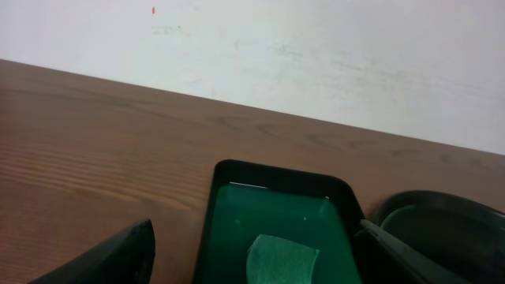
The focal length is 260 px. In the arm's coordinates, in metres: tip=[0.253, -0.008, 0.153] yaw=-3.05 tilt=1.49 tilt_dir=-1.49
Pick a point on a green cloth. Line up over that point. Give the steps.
Green cloth: at (281, 259)
Going straight down, the gripper lands: below the picture
Offset right in the picture ≈ 0.056 m
Offset up in the picture ≈ 0.087 m
Picture right, in the arm's axes = (cos(yaw), sin(yaw)) = (cos(-3.05), sin(-3.05)) = (-0.996, -0.091)
Picture up, in the arm's axes = (-sin(yaw), cos(yaw)) = (0.091, -0.996)
Move = offset right × picture right + offset up × picture up = 0.056 × (-0.996, -0.091) + 0.087 × (0.091, -0.996) = (-0.048, -0.092) m
New position = tip + move = (0.253, -0.008) + (-0.048, -0.092) = (0.205, -0.100) m
Distance to move = √((-0.048)² + (-0.092)²) = 0.104 m
Lined up already (within 0.02 m)? 0.104 ≥ 0.02, so no
